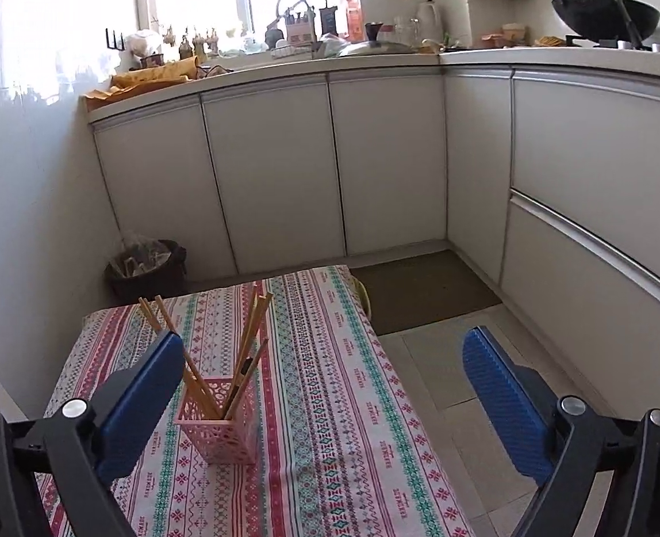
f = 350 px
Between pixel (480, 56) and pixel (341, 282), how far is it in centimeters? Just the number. 71.0
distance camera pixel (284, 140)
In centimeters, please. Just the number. 107.1
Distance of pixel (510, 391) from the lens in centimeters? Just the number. 8.4
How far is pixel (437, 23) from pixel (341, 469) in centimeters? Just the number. 168.5
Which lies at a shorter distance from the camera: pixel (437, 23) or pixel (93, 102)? pixel (93, 102)
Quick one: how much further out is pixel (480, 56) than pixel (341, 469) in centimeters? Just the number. 38.6
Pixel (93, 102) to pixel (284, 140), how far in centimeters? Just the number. 66.8
